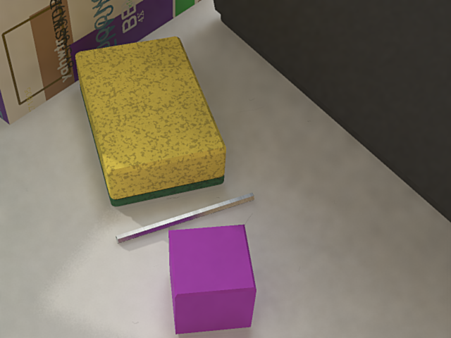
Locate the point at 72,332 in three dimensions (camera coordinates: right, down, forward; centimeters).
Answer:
(-7.5, 8.0, 34.4)

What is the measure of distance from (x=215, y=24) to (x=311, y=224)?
18.2cm

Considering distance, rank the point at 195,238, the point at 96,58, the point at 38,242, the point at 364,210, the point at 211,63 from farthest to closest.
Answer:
the point at 211,63, the point at 96,58, the point at 364,210, the point at 38,242, the point at 195,238

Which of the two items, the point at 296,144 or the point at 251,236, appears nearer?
the point at 251,236

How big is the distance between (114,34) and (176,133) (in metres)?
0.109

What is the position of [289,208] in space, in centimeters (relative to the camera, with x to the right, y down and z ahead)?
(3.7, 2.2, 40.0)

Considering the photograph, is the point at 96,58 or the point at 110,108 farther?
the point at 96,58

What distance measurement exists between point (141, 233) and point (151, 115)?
68 mm

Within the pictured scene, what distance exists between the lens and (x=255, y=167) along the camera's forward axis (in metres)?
0.419

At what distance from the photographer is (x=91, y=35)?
44.5 centimetres

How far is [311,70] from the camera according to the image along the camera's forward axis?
0.431m

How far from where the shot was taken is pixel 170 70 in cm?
42.5

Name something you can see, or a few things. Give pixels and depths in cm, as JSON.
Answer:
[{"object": "sponge", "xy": [149, 121], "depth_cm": 39.7}, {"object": "cube", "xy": [211, 279], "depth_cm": 32.4}]

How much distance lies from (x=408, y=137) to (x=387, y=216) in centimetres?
4.8

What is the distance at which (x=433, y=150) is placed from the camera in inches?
14.48

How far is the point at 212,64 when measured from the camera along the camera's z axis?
477mm

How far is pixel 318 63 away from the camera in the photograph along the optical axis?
418mm

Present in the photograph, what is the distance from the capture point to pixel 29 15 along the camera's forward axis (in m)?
0.395
